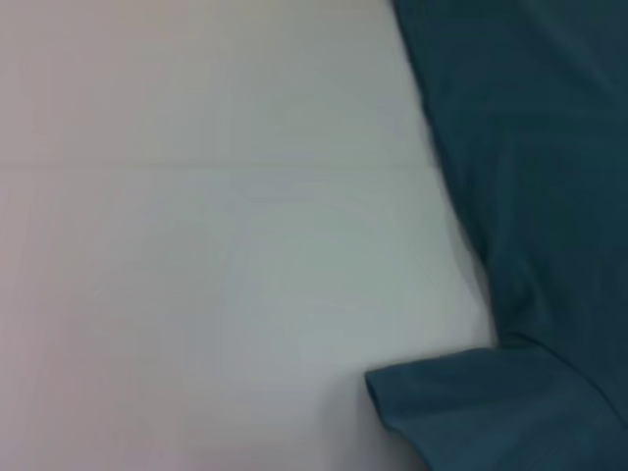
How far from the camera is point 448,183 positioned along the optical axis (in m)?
0.36

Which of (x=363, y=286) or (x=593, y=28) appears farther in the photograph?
(x=593, y=28)

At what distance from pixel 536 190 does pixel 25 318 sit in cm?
28.5

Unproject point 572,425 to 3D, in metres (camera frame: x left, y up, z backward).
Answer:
(-0.119, -0.084, -0.270)

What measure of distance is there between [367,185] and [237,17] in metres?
0.18

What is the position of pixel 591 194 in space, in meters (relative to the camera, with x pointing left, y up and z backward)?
(-0.169, 0.026, -0.360)

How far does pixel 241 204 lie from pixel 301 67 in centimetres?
13.0

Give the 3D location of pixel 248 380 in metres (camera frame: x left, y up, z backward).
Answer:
(0.026, -0.064, -0.271)

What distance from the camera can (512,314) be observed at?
1.000 ft

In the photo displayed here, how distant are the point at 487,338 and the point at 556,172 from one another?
0.434ft

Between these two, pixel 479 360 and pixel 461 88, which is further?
pixel 461 88

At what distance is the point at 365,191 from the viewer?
34.6 centimetres

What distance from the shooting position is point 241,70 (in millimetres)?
401

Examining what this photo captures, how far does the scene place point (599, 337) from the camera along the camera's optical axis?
0.30 m

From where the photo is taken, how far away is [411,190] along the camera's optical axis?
1.149ft

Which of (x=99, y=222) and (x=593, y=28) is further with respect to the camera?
(x=593, y=28)

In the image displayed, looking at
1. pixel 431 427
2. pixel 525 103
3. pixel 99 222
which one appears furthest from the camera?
pixel 525 103

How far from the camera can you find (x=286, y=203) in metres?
0.34

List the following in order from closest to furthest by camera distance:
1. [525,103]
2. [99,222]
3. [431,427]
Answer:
[431,427] < [99,222] < [525,103]

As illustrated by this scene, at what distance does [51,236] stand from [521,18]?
374 millimetres

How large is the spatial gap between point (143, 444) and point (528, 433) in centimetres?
16.5

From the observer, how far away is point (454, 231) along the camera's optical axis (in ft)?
1.10

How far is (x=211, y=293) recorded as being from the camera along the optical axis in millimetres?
296
